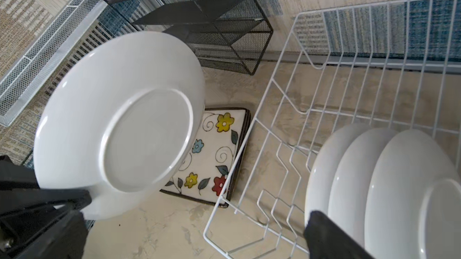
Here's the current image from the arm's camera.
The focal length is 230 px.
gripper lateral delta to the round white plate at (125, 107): 0.064 metres to the left.
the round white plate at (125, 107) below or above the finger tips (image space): Above.
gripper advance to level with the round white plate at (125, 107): 0.117 metres.
